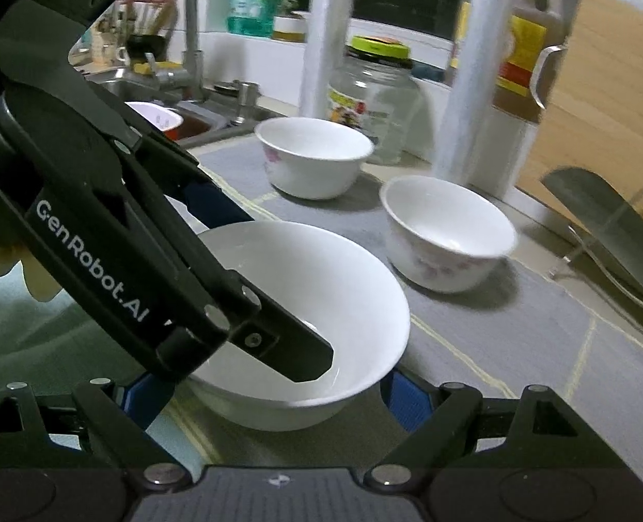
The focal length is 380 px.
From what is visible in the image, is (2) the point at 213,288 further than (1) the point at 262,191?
No

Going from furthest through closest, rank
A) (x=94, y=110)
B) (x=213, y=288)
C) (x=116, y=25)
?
(x=116, y=25), (x=94, y=110), (x=213, y=288)

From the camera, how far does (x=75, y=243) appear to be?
66mm

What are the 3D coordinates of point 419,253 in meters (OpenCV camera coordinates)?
(0.064, -0.005, 0.246)

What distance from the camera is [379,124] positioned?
1.364ft

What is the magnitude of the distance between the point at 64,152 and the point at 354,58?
400 millimetres

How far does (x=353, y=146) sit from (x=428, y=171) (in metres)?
0.150

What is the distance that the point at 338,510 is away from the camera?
4.7cm

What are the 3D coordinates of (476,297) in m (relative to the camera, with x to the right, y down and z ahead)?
(0.121, 0.027, 0.281)

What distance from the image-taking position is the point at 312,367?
116mm

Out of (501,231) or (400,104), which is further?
(400,104)

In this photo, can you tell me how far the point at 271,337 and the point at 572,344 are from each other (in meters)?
0.266

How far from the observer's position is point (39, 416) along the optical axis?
0.059 meters

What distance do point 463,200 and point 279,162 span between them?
15.9 centimetres

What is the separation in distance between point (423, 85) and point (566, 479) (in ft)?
1.615

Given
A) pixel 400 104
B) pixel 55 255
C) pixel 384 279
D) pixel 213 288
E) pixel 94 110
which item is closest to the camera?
pixel 55 255

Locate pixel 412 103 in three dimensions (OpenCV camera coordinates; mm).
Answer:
(111, -187, 420)

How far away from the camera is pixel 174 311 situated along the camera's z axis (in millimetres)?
73

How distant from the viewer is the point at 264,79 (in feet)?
2.125

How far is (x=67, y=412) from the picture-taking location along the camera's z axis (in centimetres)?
7.1

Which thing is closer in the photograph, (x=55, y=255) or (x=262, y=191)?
(x=55, y=255)

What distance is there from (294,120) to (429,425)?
1.170 feet

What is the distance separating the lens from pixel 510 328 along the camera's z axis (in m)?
0.259
